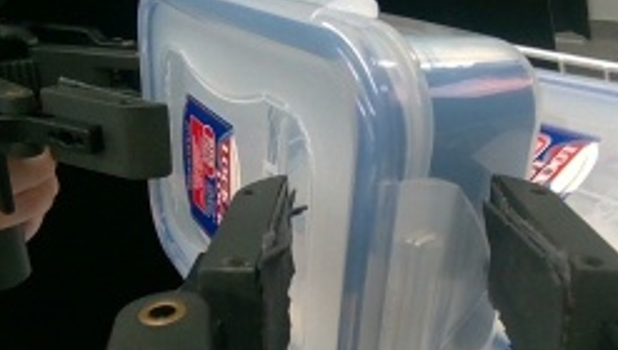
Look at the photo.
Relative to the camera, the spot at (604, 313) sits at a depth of 2.7 inches.
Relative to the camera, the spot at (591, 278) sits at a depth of 2.7 inches.
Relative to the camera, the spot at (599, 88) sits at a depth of 8.2 inches.
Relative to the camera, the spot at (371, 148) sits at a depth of 3.3 inches.
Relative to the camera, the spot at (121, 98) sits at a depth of 6.5 inches.
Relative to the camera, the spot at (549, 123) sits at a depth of 8.1 inches.
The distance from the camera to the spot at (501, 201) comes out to 3.7 inches.
